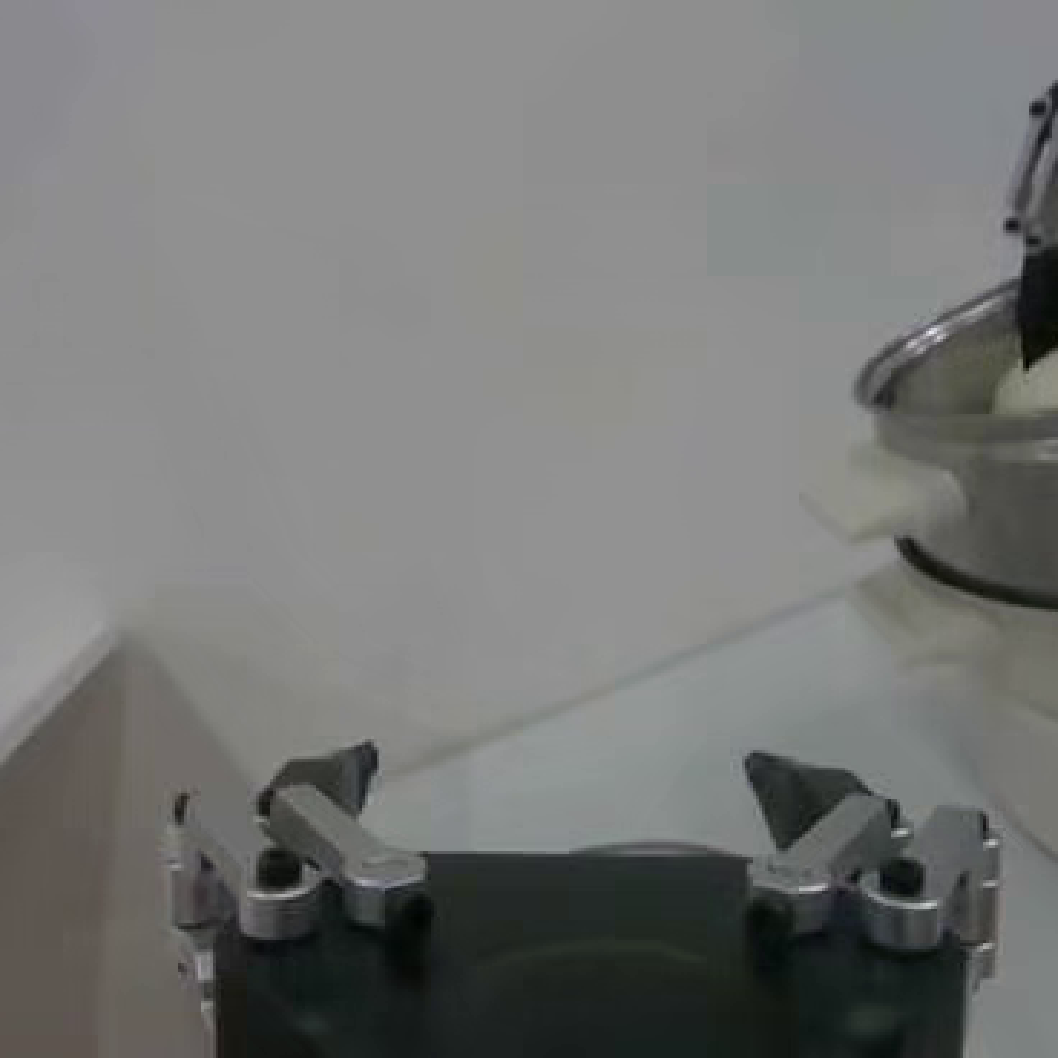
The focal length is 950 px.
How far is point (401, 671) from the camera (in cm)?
74.2
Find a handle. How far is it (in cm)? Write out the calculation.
Pixel: (884, 498)
Edge pixels: (803, 501), (954, 480)
Size in pixels = sqrt((954 - 803)^2 + (501 - 480)^2) = 152 px
Real size ≈ 6.1 cm
Depth = focal length * real size / size in pixels = 950 * 6.1 / 152 = 38.1 cm
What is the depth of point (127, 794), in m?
0.761
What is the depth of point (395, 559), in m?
0.718
